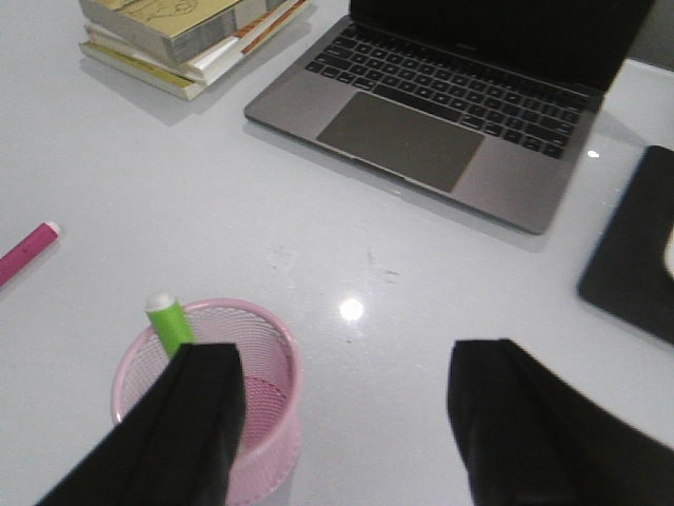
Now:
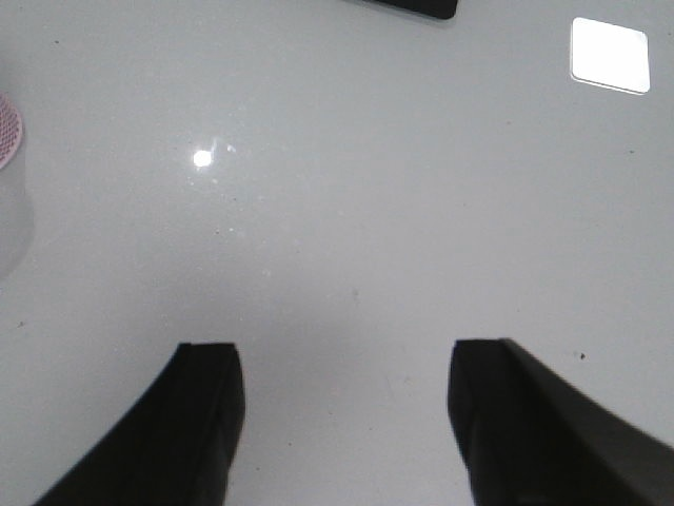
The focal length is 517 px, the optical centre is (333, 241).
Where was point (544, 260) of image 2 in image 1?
out of view
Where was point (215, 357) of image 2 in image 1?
on the gripper
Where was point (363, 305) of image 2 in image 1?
out of view
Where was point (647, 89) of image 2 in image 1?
out of view
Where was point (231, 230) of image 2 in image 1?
out of view
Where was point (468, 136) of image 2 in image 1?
out of view
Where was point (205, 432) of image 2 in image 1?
on the gripper
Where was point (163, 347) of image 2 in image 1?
out of view
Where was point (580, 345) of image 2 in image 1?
out of view
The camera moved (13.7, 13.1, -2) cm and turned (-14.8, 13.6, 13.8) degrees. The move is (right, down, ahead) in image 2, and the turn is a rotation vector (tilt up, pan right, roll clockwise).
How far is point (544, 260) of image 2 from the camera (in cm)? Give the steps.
In image 1: out of view, so can't triangulate
Depth ≈ 36.0 cm
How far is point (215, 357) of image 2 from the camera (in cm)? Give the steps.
In image 1: it moves with the camera, so can't triangulate
Depth ≈ 10.2 cm
